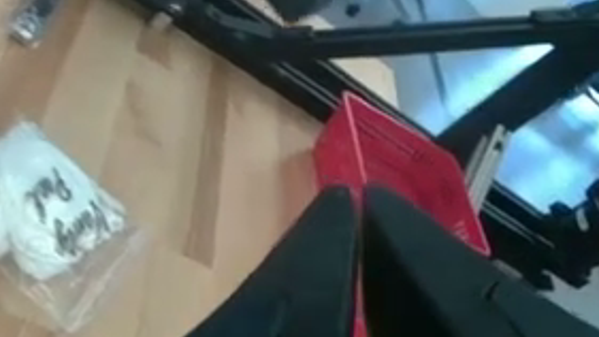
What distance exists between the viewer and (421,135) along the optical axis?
25.31 inches

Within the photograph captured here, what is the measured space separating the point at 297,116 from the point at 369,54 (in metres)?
0.087

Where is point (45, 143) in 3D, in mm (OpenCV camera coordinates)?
(-139, -14, 379)

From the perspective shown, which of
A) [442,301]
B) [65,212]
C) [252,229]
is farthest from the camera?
[252,229]

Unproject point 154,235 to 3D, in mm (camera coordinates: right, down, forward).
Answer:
(-88, 40, 427)

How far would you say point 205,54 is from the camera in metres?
0.575

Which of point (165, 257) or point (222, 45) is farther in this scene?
point (222, 45)

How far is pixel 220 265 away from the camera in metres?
0.451

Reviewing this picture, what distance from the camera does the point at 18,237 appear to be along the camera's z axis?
0.334 metres

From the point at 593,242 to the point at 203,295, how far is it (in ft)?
1.766

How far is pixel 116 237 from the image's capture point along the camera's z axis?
39.2 cm

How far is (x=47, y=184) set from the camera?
358 mm

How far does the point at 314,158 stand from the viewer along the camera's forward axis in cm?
59.9

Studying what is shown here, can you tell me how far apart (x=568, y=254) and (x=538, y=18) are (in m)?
0.341

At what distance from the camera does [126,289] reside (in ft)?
1.279

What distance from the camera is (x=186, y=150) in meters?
0.491

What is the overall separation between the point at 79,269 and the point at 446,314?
0.320 m

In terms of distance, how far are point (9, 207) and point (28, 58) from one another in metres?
0.135

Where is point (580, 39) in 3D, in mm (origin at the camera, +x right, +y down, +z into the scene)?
(243, -111, 584)

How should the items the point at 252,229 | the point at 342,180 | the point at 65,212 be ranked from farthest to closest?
the point at 342,180 > the point at 252,229 > the point at 65,212

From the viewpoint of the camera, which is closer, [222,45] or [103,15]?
[103,15]

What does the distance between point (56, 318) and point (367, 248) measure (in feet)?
0.974

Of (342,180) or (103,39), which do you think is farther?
(342,180)
